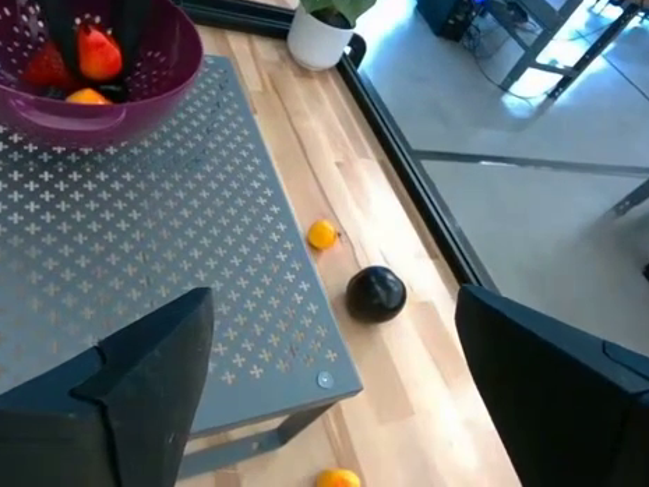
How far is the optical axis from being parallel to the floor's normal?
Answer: ~45 deg
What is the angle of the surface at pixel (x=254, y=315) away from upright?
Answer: ~88 deg
